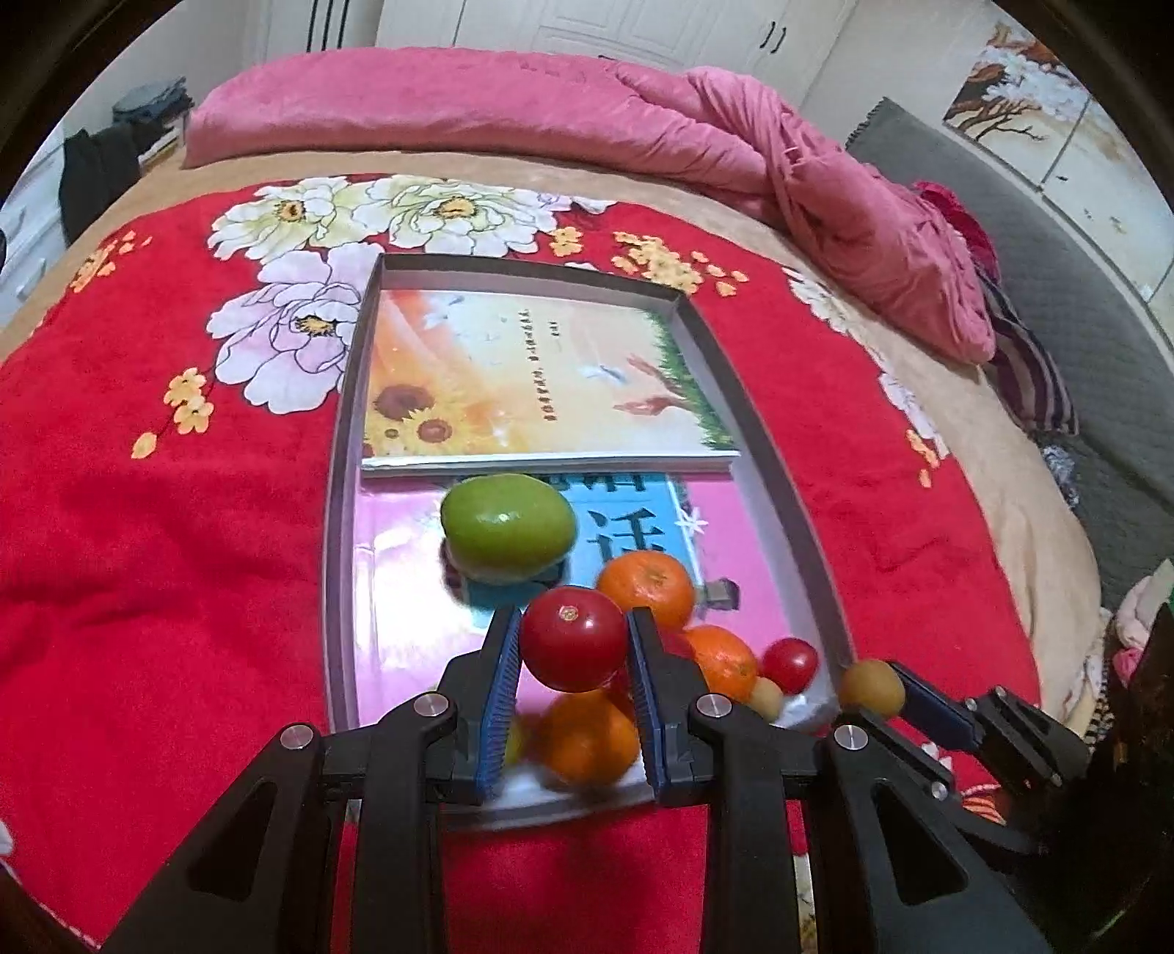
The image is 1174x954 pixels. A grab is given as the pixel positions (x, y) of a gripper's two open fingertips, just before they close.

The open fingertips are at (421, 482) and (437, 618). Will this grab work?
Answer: No

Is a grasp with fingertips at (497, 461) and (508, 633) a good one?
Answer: Yes

